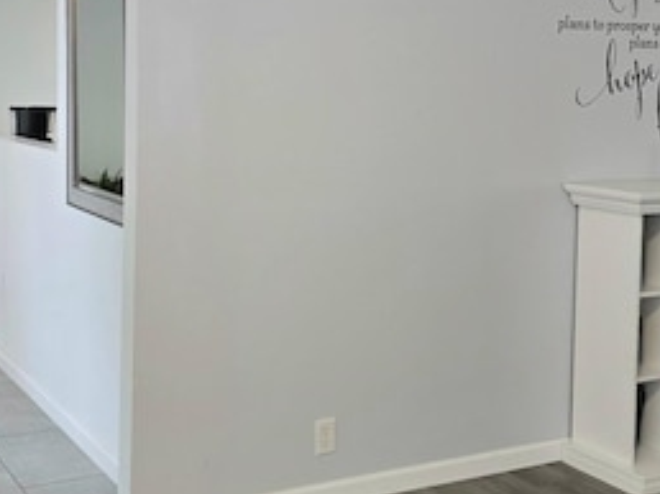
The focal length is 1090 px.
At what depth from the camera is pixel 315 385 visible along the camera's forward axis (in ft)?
11.6

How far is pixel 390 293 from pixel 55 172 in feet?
5.29

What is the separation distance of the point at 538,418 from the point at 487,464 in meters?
0.27

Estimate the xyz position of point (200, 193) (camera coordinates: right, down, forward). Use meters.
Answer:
(-0.38, -0.16, 3.26)

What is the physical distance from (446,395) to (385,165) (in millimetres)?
838

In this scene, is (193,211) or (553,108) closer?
(193,211)

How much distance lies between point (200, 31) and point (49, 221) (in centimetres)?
162

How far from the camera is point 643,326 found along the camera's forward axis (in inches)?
156

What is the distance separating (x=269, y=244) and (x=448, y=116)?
77 cm

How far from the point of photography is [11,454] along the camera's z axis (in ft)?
13.3

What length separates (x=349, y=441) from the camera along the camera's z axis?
11.9 ft

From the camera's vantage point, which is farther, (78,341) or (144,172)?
(78,341)

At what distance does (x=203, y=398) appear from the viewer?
11.0 feet

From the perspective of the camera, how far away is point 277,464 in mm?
3510

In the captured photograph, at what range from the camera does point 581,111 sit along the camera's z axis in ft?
12.9

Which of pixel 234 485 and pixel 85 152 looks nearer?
pixel 234 485

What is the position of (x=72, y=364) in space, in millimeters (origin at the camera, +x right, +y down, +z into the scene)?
(-975, 441, 4254)

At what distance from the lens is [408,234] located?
3.63m

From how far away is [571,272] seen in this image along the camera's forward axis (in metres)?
3.99

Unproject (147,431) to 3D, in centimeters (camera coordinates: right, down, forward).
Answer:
(-53, 54, 329)

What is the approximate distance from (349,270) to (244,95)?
0.67 m
